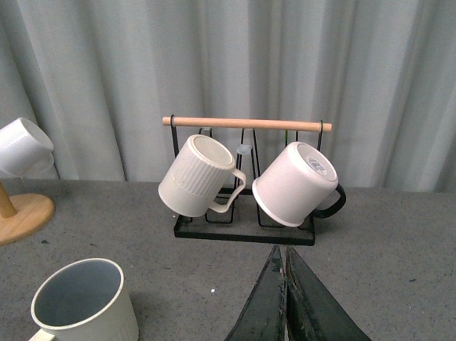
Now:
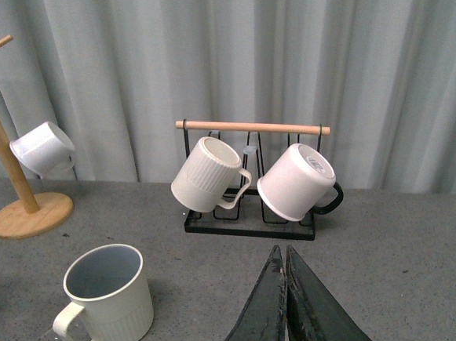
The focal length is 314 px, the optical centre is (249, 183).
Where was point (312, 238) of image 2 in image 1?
[312, 243]
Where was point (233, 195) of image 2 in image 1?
[227, 196]
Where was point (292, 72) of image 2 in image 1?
[289, 62]
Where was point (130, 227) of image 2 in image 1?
[115, 232]
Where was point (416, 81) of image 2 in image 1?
[423, 72]
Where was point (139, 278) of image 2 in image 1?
[119, 299]
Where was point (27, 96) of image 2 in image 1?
[0, 89]
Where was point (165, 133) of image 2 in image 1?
[152, 129]
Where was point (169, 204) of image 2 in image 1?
[158, 206]
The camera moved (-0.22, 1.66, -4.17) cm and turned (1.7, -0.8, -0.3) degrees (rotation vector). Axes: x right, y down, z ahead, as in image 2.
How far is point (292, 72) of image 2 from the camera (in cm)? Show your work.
Match in image 1: (289, 62)
Lens distortion: small
Corrected for the turn = (289, 62) rotated by (-1.7, 0.8, 0.3) degrees = (294, 73)
Shift in x = 294 - 292 = 2 px, too small to triangulate
Depth: about 60.2 cm
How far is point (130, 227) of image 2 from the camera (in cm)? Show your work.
Match in image 1: (115, 232)
Lens distortion: small
Corrected for the turn = (115, 232) rotated by (-1.7, 0.8, 0.3) degrees = (119, 241)
Shift in y = 241 - 227 = 14 px
Pixels from centre = 241 - 183 = 58 px
Depth = (focal length * move down - pixels from centre * move ahead) / shift = (314 * 1.66 - 58 * (-4.17)) / 14 = (521.24 - (-241.86)) / 14 = 763.1 / 14 = 54.5 cm
